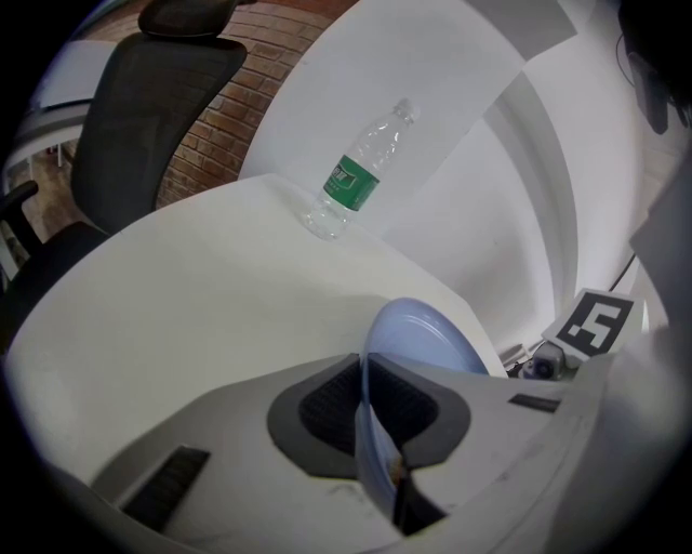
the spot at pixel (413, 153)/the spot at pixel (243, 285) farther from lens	spot at pixel (413, 153)
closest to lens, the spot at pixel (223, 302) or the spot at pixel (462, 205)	spot at pixel (223, 302)
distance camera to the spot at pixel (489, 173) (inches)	17.8
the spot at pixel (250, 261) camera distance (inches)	5.6
